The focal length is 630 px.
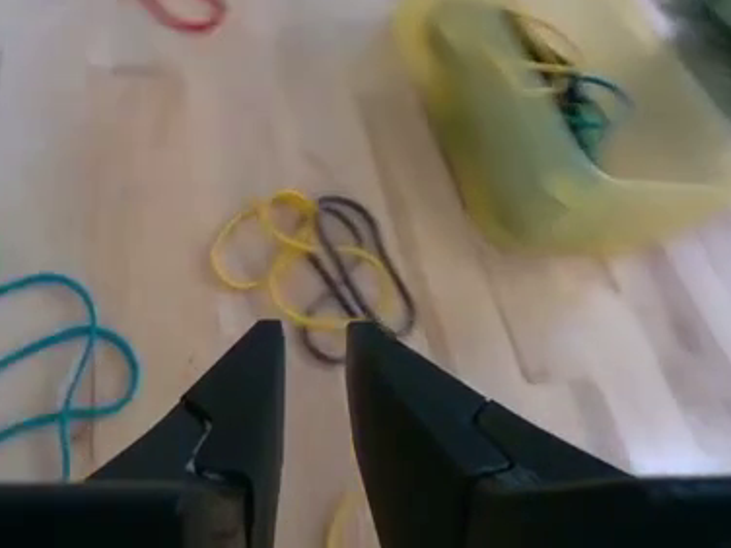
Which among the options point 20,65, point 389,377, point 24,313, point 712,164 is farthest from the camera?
point 712,164

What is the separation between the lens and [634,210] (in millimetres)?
297

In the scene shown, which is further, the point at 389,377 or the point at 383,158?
the point at 383,158

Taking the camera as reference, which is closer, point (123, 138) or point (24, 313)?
point (24, 313)

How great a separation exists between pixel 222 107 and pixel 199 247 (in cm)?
7.6

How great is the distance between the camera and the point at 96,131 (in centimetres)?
23.3

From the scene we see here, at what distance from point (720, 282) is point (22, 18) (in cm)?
39.2

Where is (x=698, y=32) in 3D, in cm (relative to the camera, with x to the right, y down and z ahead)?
(20.4, -15.0, 41.8)

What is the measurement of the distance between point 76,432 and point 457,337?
156 mm

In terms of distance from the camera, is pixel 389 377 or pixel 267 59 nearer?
pixel 389 377

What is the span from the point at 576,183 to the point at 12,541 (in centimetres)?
26.1

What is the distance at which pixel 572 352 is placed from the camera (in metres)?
0.303

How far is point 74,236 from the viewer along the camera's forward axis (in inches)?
8.16

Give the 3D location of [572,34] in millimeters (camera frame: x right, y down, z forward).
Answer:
(125, -148, 406)

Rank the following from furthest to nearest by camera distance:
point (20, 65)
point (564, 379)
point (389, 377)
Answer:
point (564, 379) → point (20, 65) → point (389, 377)

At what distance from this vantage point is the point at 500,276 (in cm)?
30.6

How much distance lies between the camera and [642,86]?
0.371 meters

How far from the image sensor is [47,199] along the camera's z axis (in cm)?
20.9

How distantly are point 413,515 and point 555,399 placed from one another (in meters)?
0.218

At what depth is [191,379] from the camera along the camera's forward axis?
0.672ft

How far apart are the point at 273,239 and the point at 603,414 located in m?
0.162

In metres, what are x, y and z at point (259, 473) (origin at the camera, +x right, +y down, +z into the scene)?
(-0.010, 0.019, 0.061)

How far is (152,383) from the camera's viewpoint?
0.648 feet
